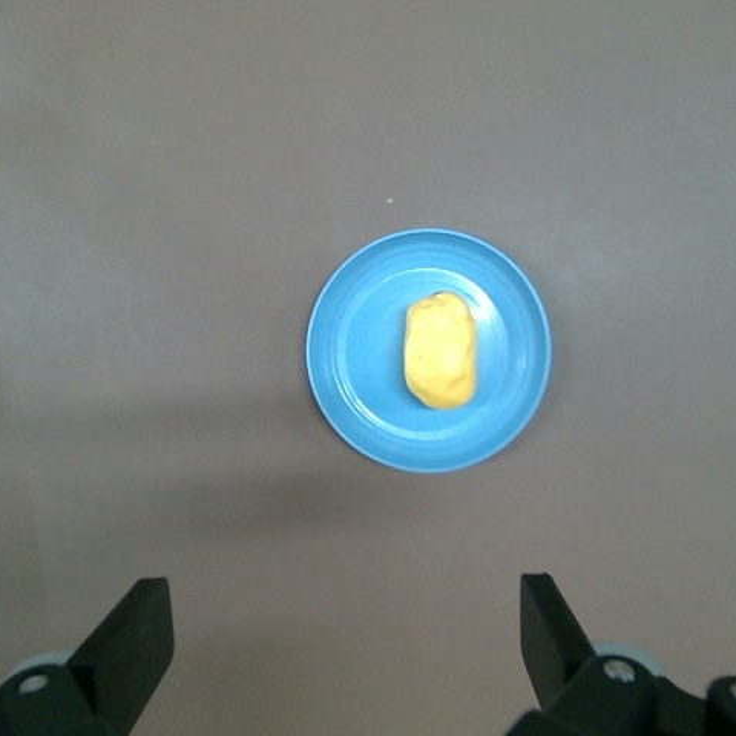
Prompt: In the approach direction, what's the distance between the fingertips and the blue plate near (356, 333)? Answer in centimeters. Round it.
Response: around 34 centimeters

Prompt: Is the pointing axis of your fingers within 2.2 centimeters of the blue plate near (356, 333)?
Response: no

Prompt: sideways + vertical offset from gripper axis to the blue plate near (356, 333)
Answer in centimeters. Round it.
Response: left by 1 centimeter, then up by 5 centimeters

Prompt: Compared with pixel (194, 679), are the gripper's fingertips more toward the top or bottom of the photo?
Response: top

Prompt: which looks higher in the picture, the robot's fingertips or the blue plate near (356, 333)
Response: the blue plate near (356, 333)

